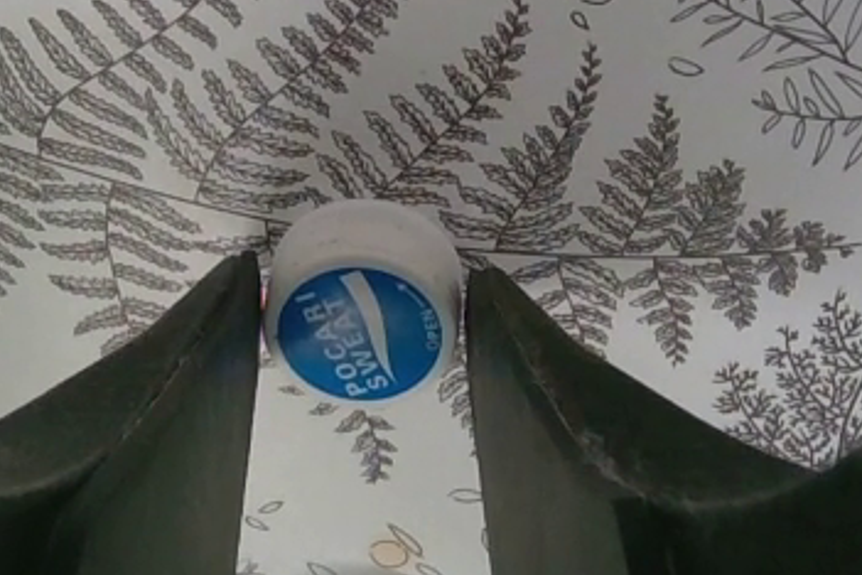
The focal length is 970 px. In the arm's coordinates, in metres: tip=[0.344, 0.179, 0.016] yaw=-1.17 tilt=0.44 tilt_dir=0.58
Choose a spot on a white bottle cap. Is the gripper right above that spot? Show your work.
White bottle cap: pixel (364, 273)
Spot straight below the gripper: (361, 282)
Offset right in the image ≈ 0.002 m
Offset up in the image ≈ 0.009 m
Image right, in the arm's axes = (cos(yaw), sin(yaw)) = (cos(-1.17), sin(-1.17)) = (0.390, -0.921)
Image up, in the arm's axes = (-sin(yaw), cos(yaw)) = (0.921, 0.390)
Move = offset right * image right + offset up * image up = 0.002 * (0.390, -0.921) + 0.009 * (0.921, 0.390) = (0.009, 0.002) m
New position = tip + move = (0.344, 0.179) + (0.009, 0.002) = (0.353, 0.181) m
Distance to move = sqrt(0.009^2 + 0.002^2) = 0.009 m
Lined up (within 0.02 m)? 0.009 < 0.02, so yes
